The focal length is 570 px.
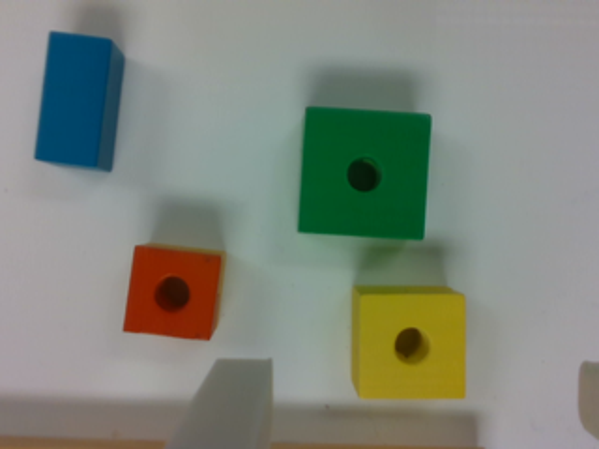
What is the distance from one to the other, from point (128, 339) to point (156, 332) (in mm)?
36

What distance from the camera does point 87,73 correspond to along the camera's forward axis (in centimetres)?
26.2

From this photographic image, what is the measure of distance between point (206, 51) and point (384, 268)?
0.466ft

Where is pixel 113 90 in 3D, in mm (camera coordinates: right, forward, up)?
(-89, 274, 63)

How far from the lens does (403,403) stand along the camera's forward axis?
29.4cm

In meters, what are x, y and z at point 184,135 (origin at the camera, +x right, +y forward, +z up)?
(-0.059, 0.290, 0.044)

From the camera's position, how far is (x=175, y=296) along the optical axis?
0.28 meters

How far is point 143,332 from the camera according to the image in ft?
0.85

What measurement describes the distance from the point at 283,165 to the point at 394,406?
135 millimetres

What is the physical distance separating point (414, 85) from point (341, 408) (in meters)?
0.17

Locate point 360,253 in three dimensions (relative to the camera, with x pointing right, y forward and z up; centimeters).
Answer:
(3.1, 29.4, -1.5)

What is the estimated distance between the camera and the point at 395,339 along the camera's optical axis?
0.29 meters

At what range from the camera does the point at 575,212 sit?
29.8 cm

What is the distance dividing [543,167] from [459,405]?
0.424 ft

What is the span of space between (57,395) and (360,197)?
0.587 feet

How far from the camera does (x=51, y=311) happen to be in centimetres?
28.7

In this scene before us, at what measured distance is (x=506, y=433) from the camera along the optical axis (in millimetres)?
296

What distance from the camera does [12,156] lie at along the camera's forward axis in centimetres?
28.6
